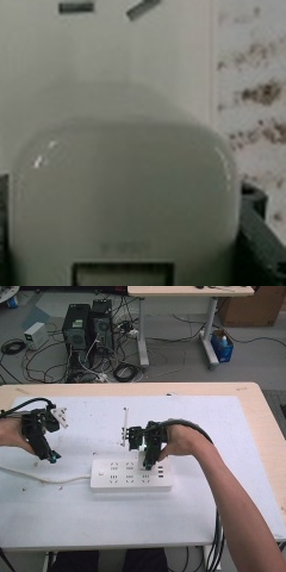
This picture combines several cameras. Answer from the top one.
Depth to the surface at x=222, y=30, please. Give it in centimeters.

Roughly 17.3 centimeters

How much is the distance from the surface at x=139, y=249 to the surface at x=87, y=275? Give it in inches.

Roughly 0.3 inches

